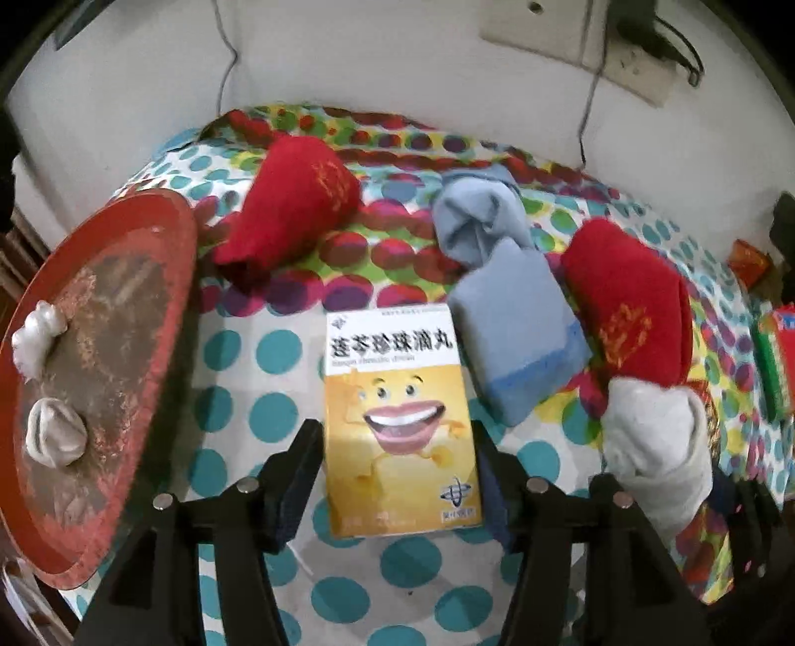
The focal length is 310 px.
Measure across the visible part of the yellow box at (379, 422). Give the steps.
Actual span ~ 4.9 cm
Edge pixels: (325, 427), (468, 414)
Apparent span = sqrt((468 - 325)**2 + (427 - 414)**2) = 144 px
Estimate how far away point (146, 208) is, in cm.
18.6
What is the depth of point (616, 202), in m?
0.203
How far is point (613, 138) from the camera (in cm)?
17.5
